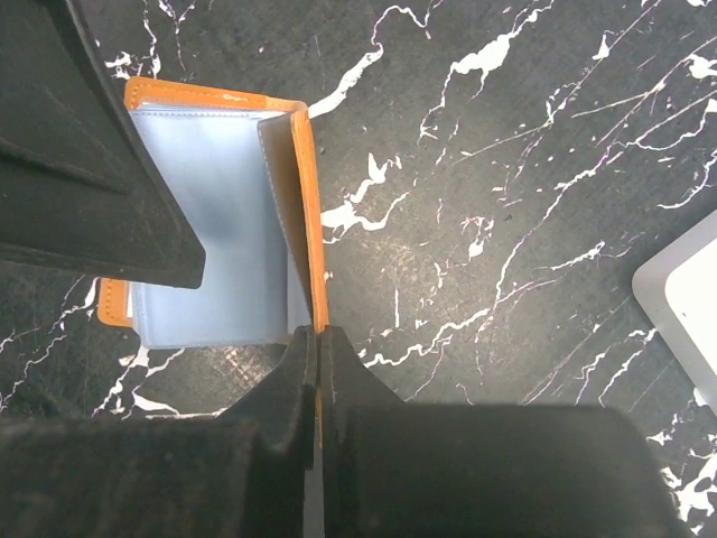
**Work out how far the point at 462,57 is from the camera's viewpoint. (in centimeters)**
Approximately 21.6 cm.

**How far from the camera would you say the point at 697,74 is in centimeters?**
Approximately 22.8 cm.

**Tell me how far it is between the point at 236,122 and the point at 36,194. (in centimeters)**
Approximately 9.8 cm.

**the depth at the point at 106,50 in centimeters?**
Approximately 20.0 cm.

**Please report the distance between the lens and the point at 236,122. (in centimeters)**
Approximately 19.2 cm.

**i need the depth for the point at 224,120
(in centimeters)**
Approximately 19.1 cm.

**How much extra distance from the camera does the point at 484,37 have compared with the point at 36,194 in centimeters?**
Approximately 11.0 cm.

